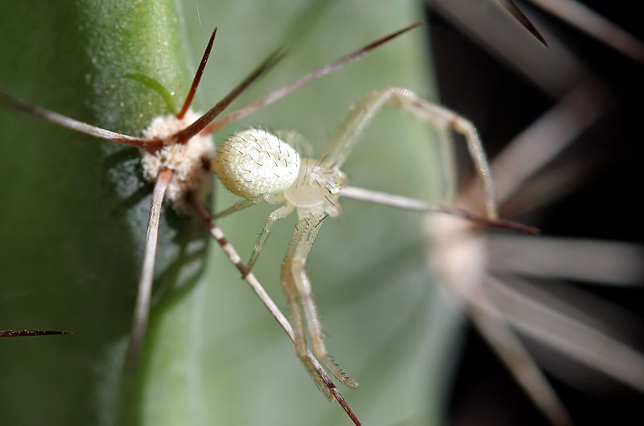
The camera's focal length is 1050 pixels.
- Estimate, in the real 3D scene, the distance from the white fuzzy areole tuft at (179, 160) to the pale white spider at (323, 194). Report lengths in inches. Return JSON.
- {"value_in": 0.4}
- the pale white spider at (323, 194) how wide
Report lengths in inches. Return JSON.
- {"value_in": 0.4}
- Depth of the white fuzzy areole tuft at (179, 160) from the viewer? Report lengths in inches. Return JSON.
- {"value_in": 1.5}
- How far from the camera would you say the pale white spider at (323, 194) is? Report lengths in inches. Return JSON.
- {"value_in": 1.8}
